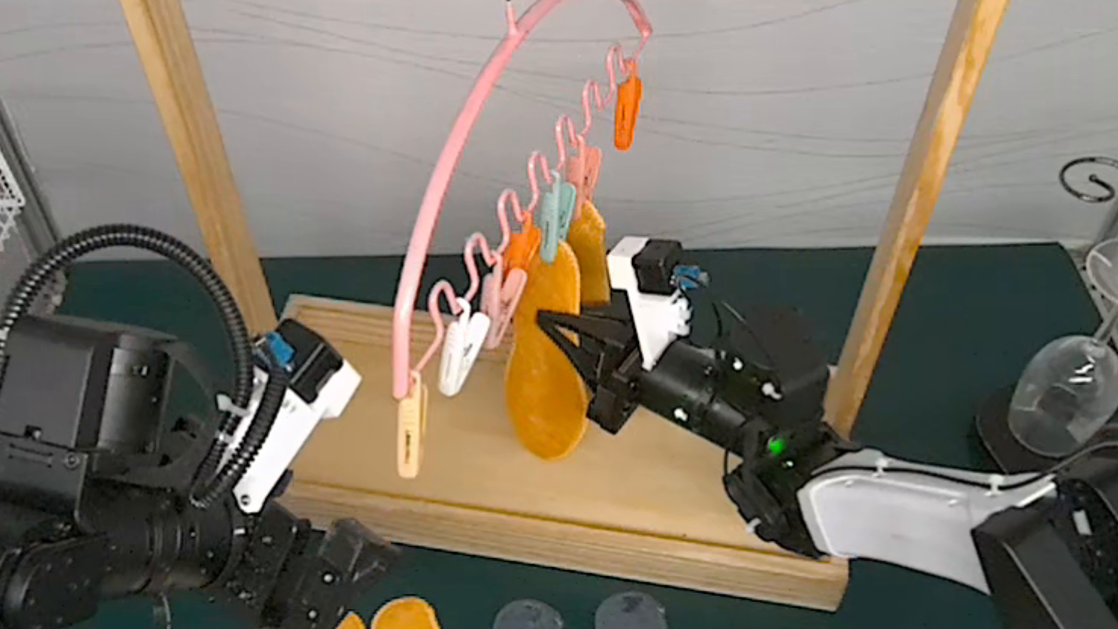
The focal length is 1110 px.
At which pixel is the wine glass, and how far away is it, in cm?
(1070, 391), 87.5 cm
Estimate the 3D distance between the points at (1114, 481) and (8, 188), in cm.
75.2
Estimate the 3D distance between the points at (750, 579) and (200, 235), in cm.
53.8
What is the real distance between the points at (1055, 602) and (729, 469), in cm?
26.8
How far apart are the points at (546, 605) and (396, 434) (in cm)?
34.8
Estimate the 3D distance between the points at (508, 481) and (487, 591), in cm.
10.6
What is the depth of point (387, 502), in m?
0.986
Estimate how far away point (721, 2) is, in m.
1.032
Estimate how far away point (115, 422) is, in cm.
47.7
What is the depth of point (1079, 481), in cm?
57.4
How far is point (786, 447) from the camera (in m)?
0.777
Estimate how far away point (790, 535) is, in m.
0.759
